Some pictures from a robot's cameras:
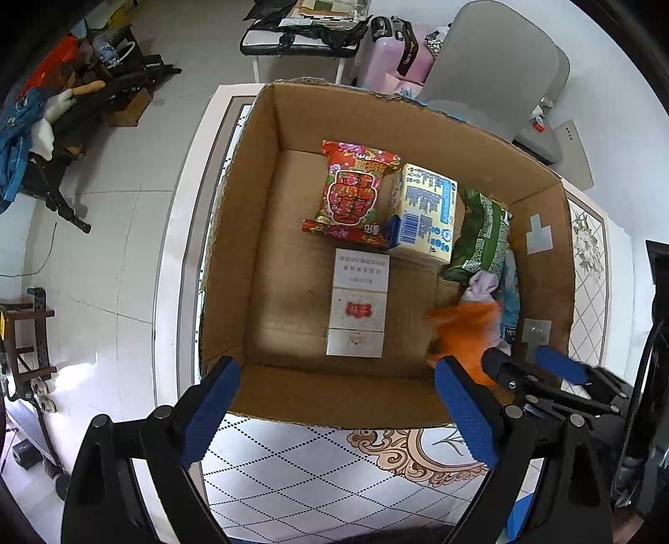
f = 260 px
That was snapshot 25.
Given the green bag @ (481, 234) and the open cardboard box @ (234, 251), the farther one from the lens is the green bag.
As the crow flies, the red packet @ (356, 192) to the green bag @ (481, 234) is 14.1 centimetres.
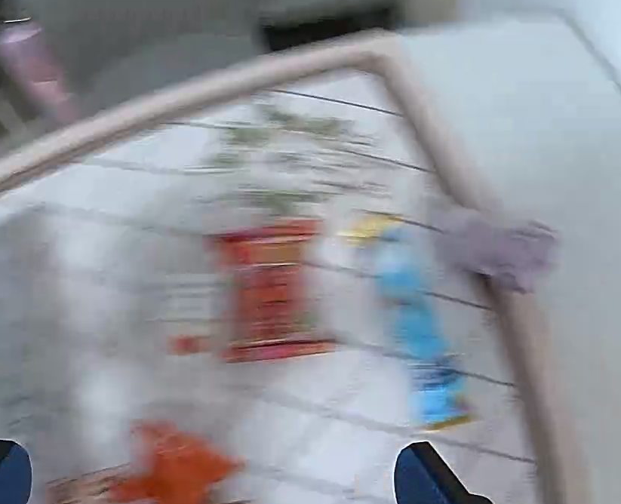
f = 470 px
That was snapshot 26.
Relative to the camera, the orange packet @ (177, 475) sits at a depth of 30.8 centimetres.
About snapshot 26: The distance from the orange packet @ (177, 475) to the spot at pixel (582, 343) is 35.2 centimetres.
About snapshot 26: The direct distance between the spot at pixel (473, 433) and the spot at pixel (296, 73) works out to 35.7 centimetres.
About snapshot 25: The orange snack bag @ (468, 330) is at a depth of 22.7 centimetres.
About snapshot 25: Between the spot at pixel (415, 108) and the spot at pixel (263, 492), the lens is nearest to the spot at pixel (415, 108).
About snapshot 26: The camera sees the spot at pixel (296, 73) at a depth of 43.7 centimetres.
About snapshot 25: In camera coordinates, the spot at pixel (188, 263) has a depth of 24.9 centimetres.
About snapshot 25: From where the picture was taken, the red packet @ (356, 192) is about 23.6 centimetres away.
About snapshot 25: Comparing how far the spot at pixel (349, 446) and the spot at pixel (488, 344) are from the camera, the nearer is the spot at pixel (488, 344).
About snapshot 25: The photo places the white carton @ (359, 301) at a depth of 24.5 centimetres.
